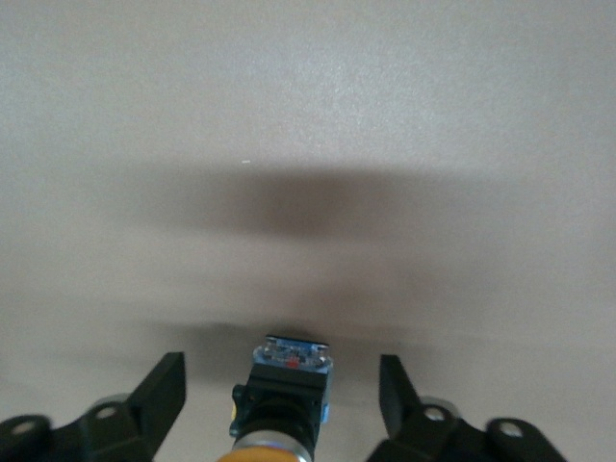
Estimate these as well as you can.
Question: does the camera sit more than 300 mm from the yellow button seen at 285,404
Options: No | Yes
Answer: No

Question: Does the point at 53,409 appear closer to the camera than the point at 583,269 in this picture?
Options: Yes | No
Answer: No

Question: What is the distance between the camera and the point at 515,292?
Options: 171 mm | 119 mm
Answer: 171 mm

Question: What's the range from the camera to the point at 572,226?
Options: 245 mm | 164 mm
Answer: 164 mm

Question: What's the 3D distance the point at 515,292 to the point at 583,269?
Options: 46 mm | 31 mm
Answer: 31 mm

